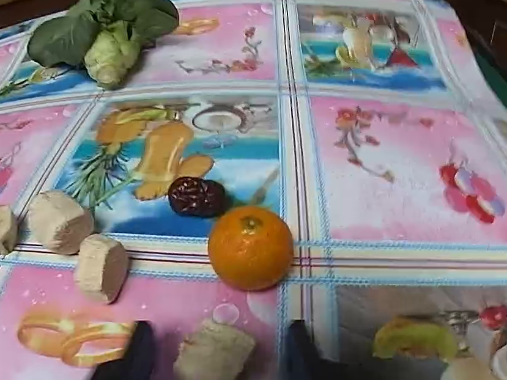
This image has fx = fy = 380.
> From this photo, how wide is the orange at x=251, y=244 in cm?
3.0
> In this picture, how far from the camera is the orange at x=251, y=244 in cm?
12.8
